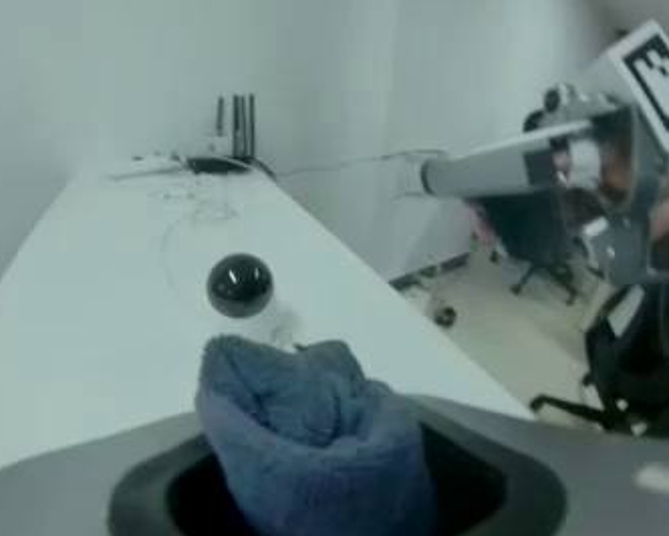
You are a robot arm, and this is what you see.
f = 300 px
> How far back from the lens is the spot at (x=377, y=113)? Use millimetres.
1083 millimeters
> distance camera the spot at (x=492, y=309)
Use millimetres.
1694 millimeters
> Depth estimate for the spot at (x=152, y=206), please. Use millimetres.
582 millimeters
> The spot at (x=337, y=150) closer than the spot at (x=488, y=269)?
Yes
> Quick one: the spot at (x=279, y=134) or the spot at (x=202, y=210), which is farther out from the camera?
The spot at (x=279, y=134)
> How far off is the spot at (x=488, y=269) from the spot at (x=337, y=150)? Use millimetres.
1427 millimeters
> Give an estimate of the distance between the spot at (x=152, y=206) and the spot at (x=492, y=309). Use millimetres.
1773 millimeters
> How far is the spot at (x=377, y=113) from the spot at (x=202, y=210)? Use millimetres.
821 millimeters
